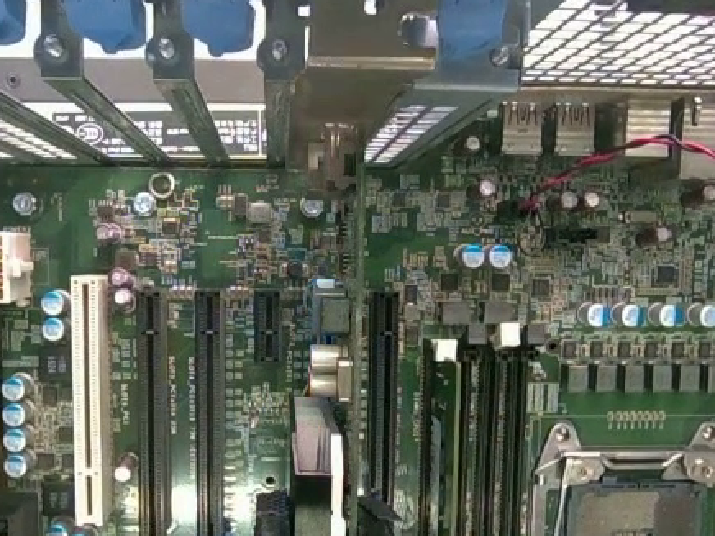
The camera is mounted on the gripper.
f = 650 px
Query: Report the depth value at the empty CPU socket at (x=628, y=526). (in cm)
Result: That's 24.4 centimeters.
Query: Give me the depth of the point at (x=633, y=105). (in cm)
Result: The point at (x=633, y=105) sits about 21.4 centimeters away.
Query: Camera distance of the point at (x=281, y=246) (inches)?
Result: 9.0 inches from the camera.
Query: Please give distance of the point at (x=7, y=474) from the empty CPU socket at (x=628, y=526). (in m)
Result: About 0.227 meters.
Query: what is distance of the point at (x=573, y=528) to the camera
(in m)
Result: That's 0.241 meters.
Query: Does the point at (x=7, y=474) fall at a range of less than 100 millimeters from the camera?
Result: no
